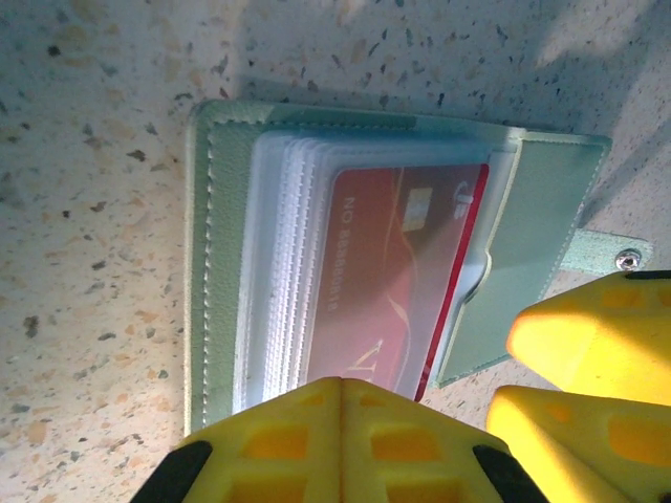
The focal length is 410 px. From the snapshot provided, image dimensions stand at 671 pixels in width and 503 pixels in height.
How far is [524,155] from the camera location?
128mm

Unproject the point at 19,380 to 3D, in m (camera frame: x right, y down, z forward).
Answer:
(-0.058, 0.024, 0.074)

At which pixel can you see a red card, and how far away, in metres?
[393, 283], 0.104 metres

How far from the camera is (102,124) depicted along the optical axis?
0.065 meters

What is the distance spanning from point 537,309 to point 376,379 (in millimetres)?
51

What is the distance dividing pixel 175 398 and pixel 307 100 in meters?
0.075

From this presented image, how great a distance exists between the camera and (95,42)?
0.060 metres

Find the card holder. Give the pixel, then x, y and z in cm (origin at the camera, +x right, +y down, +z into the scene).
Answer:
[215, 262], at (-2.4, 0.2, 8.1)

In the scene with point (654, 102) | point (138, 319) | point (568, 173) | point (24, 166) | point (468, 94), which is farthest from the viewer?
point (654, 102)

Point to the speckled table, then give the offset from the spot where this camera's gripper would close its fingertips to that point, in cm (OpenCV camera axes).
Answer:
(94, 157), offset (-4.1, -5.0, -2.7)

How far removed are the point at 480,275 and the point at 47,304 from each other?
0.416 feet

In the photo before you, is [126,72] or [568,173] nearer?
[126,72]

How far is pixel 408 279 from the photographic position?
10.7 cm

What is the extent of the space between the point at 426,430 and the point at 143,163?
2.63 inches

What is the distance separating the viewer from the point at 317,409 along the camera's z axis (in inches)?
2.92

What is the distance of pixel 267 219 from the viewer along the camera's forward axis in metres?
0.078

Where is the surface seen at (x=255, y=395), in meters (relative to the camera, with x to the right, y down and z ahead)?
(-0.019, 0.035, 0.098)

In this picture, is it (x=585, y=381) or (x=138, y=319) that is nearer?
(x=138, y=319)

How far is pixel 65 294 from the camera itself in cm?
7.3

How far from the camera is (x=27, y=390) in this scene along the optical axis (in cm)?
7.6
